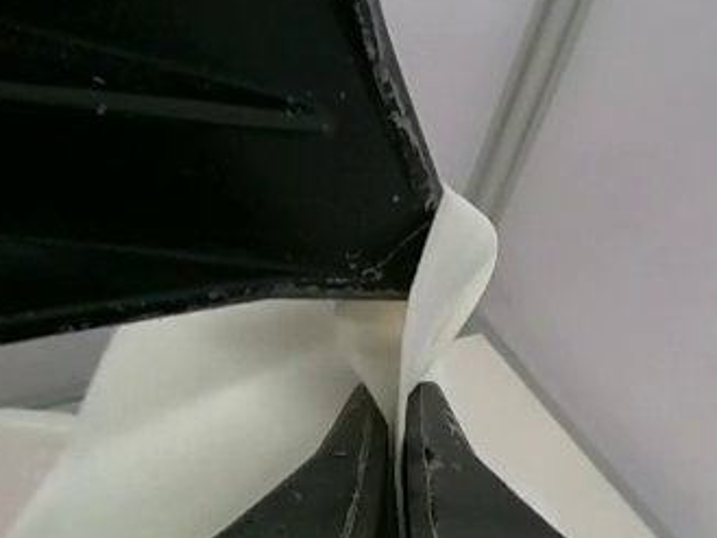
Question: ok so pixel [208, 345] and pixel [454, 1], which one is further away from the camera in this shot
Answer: pixel [454, 1]

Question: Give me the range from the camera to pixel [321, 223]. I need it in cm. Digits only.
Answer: 10.9

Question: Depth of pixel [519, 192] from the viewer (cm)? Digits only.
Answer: 77.0

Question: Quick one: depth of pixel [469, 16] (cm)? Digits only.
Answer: 65.1

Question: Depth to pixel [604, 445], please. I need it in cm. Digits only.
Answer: 72.2

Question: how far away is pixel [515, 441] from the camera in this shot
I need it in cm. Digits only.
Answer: 70.0

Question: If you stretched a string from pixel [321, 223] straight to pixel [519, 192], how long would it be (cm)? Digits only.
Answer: 68.1

